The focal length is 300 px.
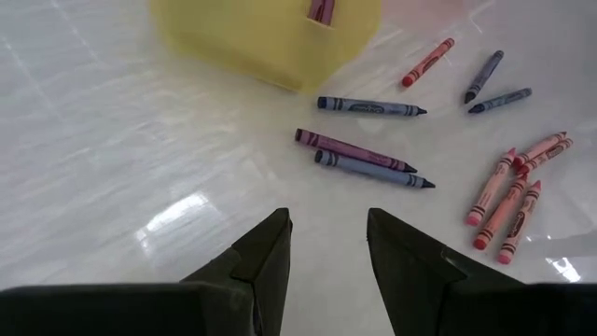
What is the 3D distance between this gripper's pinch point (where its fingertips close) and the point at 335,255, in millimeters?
80

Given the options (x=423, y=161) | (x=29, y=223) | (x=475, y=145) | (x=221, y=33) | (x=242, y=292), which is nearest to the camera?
(x=242, y=292)

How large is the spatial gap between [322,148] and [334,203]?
0.037 m

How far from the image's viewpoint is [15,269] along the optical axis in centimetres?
13.1

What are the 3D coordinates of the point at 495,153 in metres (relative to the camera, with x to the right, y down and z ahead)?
(0.169, -0.015, 0.259)

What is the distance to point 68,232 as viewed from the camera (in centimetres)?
14.2

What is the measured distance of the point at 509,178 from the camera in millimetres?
252

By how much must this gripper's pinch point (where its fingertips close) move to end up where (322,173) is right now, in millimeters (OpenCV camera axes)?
(4, -18, 87)

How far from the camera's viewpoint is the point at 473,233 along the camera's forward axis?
223mm

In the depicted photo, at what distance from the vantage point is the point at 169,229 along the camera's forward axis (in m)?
0.157

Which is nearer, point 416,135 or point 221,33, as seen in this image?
point 221,33

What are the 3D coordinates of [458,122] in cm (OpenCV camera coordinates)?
(13.4, -4.1, 25.6)

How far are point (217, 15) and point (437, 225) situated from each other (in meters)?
0.195

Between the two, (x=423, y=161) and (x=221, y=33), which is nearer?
(x=221, y=33)

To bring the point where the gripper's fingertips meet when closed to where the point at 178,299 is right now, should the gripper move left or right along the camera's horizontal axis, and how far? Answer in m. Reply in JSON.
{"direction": "left", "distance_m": 0.025}

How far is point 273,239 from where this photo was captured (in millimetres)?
80

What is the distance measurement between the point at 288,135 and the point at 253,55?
0.177ft

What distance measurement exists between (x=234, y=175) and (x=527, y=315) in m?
0.155

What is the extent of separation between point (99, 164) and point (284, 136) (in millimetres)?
105

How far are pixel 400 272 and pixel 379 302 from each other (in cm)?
11.9

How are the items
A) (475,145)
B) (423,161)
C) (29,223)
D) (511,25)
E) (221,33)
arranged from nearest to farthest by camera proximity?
(29,223), (221,33), (423,161), (475,145), (511,25)

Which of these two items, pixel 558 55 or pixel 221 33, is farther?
pixel 558 55

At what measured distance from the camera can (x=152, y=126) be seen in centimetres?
17.1

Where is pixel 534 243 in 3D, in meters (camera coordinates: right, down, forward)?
(0.188, 0.058, 0.240)

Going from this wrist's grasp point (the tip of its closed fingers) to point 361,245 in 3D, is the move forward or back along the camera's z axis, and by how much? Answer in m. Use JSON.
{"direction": "forward", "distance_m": 0.080}

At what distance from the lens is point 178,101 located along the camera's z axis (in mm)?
180

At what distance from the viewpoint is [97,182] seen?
0.153 m
